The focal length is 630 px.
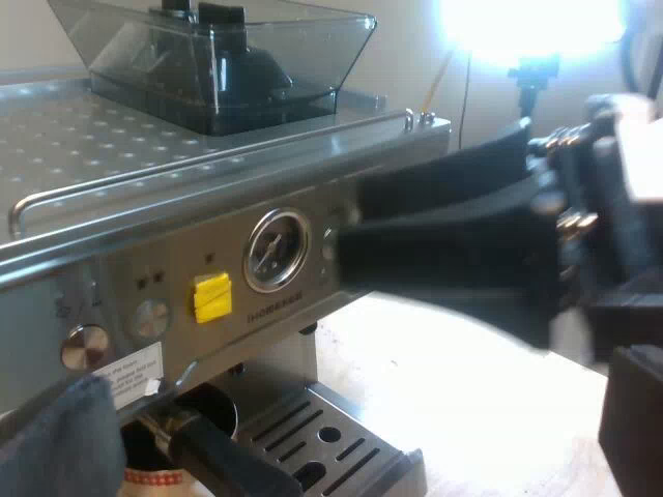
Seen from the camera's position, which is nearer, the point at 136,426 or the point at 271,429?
the point at 136,426

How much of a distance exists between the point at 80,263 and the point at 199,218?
53 mm

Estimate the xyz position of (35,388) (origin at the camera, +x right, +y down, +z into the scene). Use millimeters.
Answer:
(-112, 46, 232)

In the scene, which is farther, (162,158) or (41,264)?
(162,158)

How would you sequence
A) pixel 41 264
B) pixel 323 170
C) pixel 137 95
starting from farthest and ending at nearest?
pixel 137 95 → pixel 323 170 → pixel 41 264

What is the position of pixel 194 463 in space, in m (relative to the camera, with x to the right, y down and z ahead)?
(-0.070, 0.096, 0.304)

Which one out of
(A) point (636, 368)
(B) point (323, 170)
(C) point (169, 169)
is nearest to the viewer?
(A) point (636, 368)

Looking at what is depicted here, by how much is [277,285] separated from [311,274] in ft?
0.09

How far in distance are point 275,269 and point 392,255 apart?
132 millimetres

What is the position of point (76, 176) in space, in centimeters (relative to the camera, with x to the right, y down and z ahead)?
(-11.2, -3.7, 26.8)

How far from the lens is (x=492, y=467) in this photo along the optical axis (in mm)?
579

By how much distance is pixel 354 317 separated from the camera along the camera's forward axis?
78.5cm

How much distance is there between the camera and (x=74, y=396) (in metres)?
0.10

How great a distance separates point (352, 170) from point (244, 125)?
0.06 meters

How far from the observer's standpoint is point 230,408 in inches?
15.40

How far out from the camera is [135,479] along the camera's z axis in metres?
0.35

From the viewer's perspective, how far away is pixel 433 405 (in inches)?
25.52

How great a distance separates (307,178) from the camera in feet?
1.00

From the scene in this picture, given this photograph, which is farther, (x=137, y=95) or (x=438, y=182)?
(x=137, y=95)

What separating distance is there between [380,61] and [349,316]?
1.548 feet

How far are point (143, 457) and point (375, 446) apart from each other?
209 mm

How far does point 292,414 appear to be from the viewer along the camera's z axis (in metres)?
0.54

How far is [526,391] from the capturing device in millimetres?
680
